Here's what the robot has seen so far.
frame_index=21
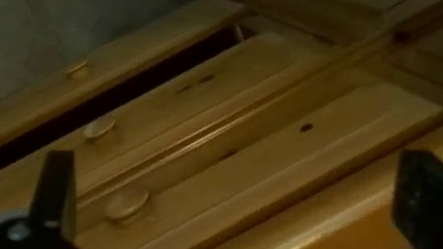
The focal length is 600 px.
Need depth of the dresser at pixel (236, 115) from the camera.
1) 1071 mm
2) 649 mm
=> 2
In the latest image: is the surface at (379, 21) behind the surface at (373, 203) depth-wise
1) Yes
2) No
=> 1
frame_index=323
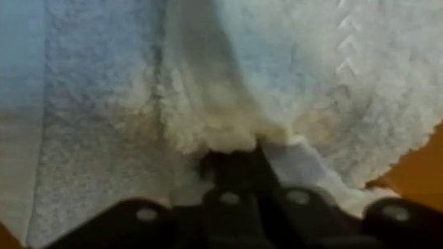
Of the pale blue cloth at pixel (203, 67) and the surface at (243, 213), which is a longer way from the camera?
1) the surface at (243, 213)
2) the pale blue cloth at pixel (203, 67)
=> 2
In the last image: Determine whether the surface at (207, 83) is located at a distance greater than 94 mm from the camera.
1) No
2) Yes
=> 2
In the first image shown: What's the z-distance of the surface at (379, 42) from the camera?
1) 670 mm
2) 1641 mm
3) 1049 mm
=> 1
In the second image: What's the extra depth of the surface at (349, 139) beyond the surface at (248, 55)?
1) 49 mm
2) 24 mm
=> 2
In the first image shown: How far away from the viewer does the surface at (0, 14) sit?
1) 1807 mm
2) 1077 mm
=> 2
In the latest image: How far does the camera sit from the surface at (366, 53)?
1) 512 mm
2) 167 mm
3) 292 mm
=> 2
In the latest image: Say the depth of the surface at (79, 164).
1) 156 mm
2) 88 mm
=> 1
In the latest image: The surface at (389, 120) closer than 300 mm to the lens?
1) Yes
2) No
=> 1
